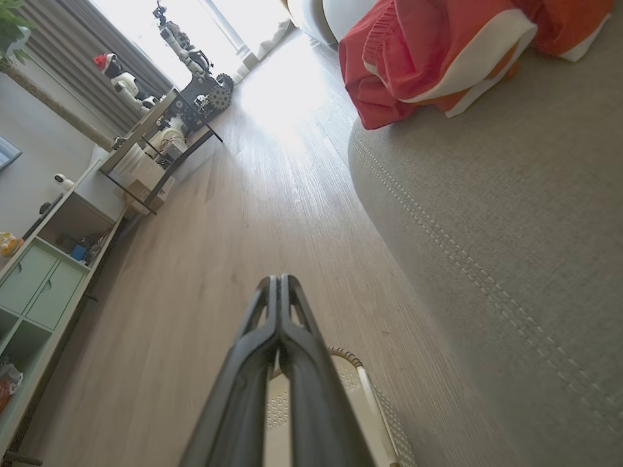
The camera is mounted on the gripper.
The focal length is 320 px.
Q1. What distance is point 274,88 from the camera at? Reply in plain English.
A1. From the lens, point 274,88 is about 232.4 cm away.

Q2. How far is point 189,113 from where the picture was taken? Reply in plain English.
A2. Point 189,113 appears at a camera distance of 335.4 cm.

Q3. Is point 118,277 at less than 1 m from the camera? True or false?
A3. False.

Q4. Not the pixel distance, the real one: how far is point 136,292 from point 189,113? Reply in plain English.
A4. distance from point 136,292 to point 189,113 is roughly 243.6 cm

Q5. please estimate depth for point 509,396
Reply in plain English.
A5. The depth of point 509,396 is 19.8 cm.

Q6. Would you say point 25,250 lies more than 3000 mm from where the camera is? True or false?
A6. False.

